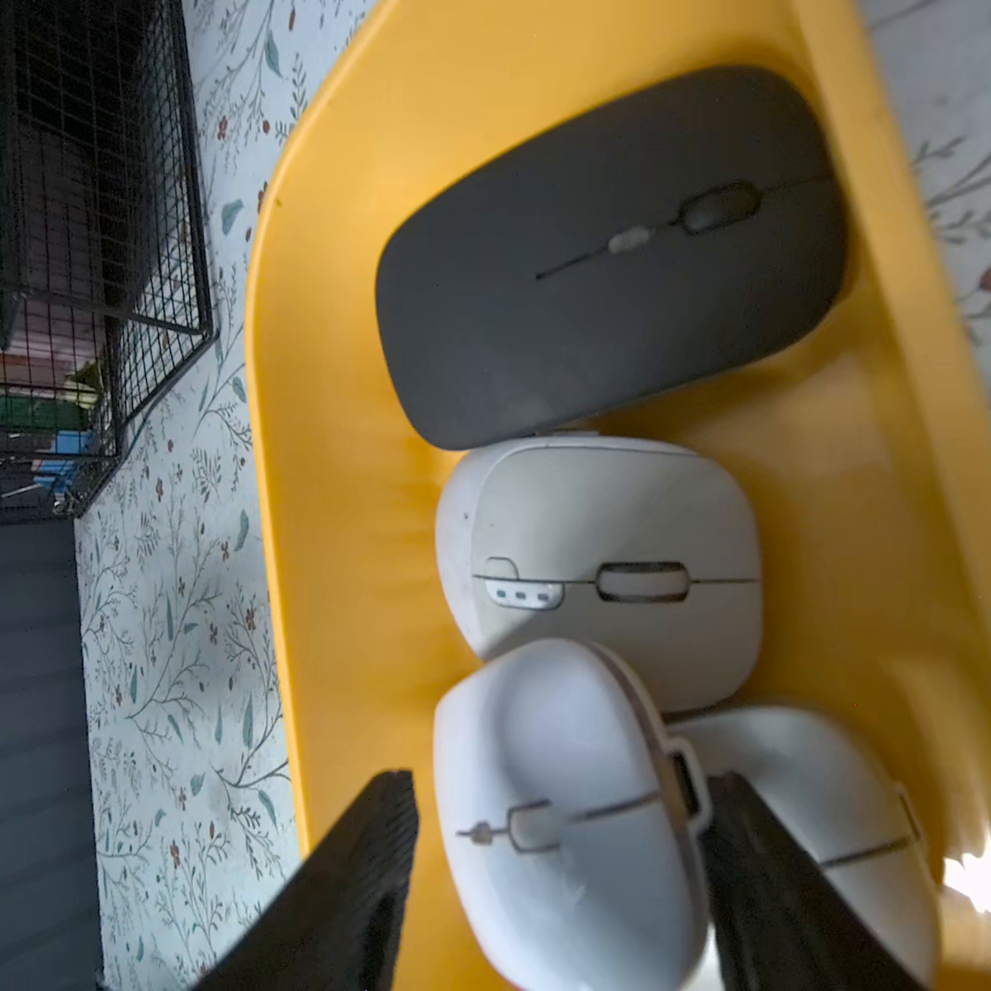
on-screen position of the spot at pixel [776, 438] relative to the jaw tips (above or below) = above
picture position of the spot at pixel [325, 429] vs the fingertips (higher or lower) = higher
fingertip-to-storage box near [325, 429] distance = 12.9 centimetres
